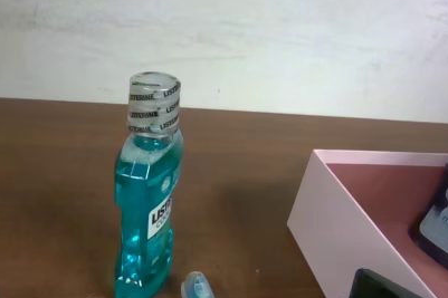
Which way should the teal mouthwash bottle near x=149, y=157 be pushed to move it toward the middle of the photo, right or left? right
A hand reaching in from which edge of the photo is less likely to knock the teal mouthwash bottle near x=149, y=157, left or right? right
